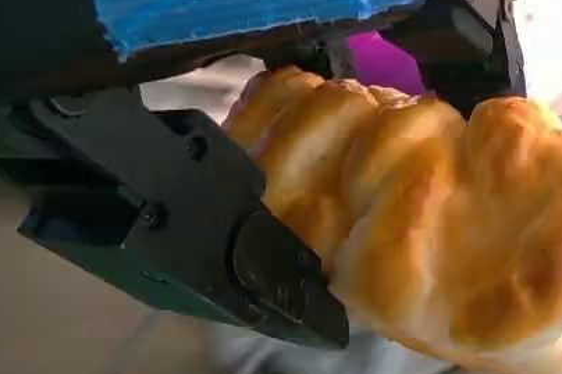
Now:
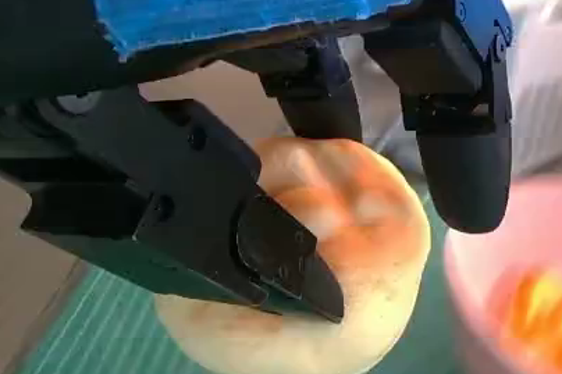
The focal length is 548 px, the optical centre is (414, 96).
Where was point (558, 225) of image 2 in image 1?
out of view
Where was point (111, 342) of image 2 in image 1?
out of view
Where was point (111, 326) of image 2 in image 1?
out of view
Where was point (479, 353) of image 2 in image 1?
out of view
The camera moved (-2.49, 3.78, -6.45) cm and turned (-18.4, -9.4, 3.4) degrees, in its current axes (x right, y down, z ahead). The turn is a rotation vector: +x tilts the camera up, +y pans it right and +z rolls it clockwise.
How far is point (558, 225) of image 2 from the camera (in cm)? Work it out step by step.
Match in image 1: out of view, so can't triangulate
Depth by eye ≈ 37.9 cm
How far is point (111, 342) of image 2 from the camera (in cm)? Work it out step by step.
Match in image 1: out of view, so can't triangulate
Depth by eye ≈ 30.1 cm
